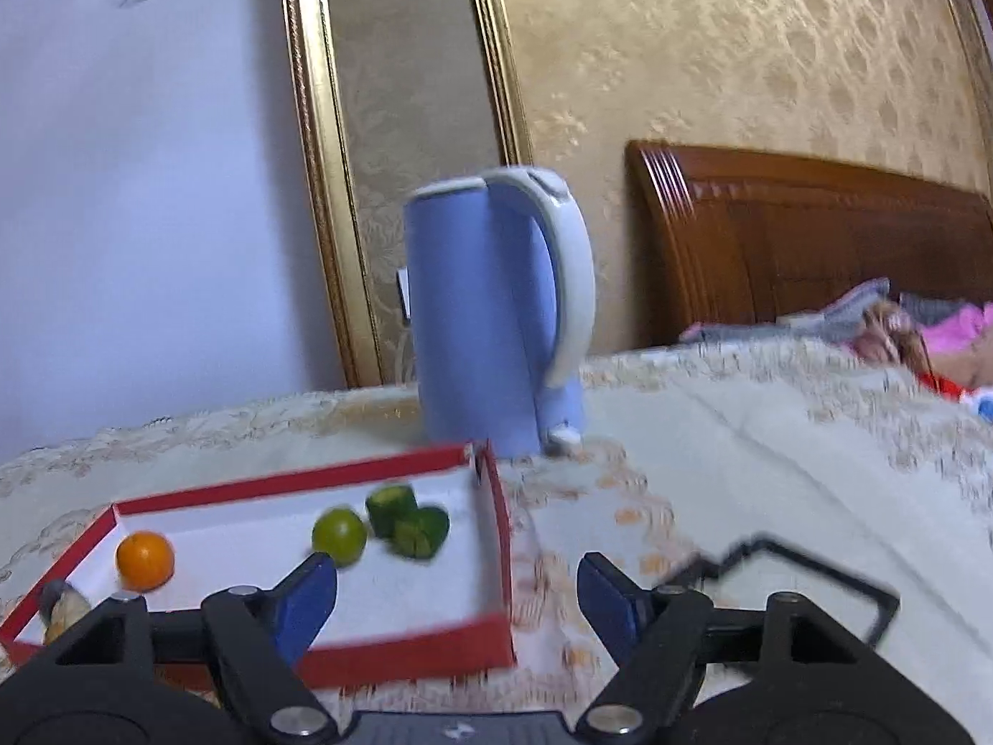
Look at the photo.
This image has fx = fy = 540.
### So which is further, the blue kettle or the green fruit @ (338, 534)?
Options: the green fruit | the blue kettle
the blue kettle

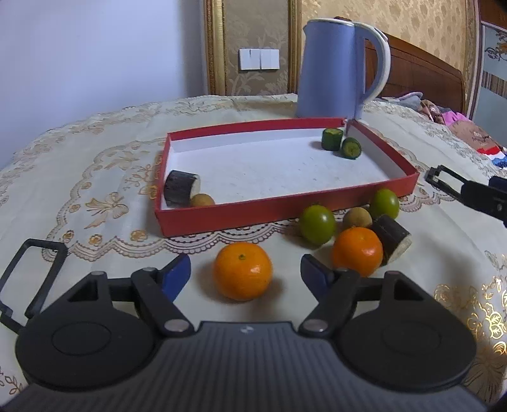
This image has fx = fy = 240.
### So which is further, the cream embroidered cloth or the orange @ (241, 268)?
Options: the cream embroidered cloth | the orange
the cream embroidered cloth

